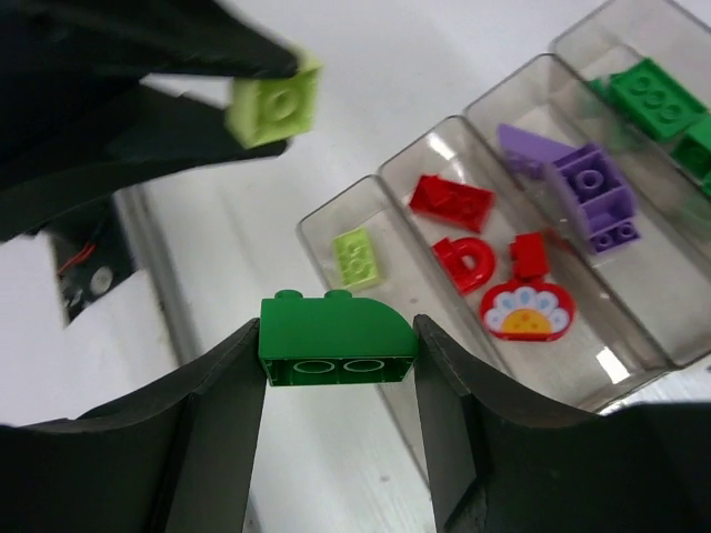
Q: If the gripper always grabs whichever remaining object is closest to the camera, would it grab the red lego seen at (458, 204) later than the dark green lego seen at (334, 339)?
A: yes
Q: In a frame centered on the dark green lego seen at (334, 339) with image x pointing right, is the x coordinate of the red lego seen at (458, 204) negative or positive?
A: positive
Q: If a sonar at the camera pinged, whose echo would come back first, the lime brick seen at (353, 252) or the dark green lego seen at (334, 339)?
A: the dark green lego
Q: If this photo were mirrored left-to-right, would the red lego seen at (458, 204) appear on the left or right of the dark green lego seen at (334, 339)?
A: left
